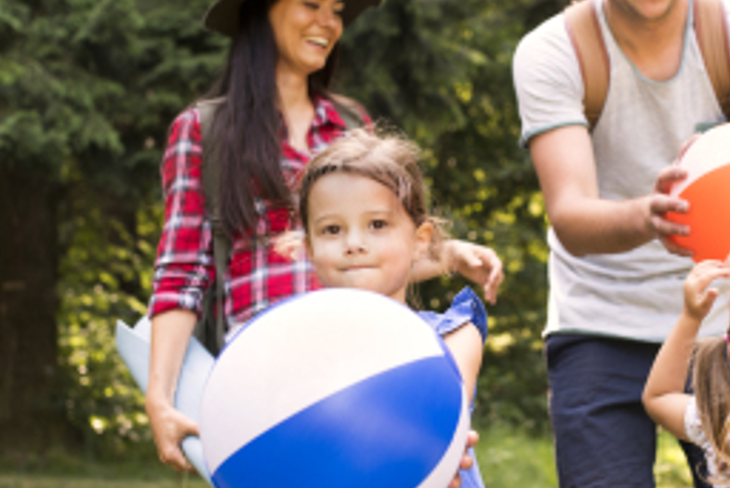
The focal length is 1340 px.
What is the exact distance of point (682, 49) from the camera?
309 centimetres

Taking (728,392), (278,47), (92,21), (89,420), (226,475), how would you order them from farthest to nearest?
(89,420) > (92,21) > (278,47) > (728,392) > (226,475)

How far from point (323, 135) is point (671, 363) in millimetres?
907

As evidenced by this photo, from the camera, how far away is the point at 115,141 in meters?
9.81

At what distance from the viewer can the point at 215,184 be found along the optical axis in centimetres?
288

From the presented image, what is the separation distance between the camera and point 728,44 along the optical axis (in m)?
3.07

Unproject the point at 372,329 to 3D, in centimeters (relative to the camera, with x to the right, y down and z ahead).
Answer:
(1, 13, 200)

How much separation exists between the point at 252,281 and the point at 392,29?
805 centimetres

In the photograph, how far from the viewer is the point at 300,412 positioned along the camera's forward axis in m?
1.97

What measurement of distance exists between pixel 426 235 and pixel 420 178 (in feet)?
0.34

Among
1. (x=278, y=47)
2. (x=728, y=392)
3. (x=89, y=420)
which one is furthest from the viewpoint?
(x=89, y=420)

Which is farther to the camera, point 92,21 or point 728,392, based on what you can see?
point 92,21

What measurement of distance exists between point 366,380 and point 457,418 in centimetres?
17

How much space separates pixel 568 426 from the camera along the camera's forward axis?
9.96 feet

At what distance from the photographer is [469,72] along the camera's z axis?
38.0 ft

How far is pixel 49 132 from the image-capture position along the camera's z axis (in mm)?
9642

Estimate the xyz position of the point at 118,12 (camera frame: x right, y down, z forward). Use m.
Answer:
(-1.80, -1.70, 10.05)

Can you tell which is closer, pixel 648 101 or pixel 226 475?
pixel 226 475

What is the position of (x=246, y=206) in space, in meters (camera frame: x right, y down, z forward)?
(-0.24, -0.08, 2.81)

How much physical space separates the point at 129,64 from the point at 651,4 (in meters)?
7.86

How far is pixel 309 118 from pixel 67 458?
9.32 m

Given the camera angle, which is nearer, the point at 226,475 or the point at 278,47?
the point at 226,475

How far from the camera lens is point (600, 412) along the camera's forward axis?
9.83 ft
